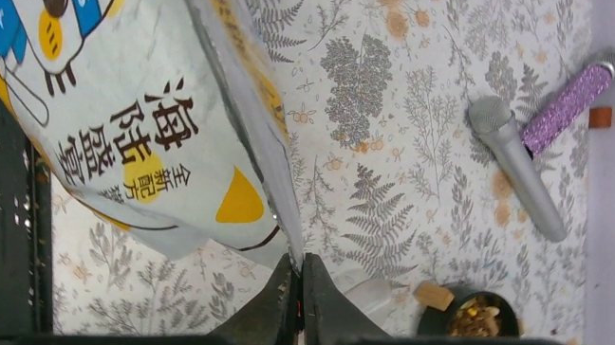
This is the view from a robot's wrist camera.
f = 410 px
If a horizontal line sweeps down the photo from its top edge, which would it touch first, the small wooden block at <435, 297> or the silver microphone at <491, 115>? the silver microphone
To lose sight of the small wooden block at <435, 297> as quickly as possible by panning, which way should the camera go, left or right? left
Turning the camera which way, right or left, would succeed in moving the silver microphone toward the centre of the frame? right
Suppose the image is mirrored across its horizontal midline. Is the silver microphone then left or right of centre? right
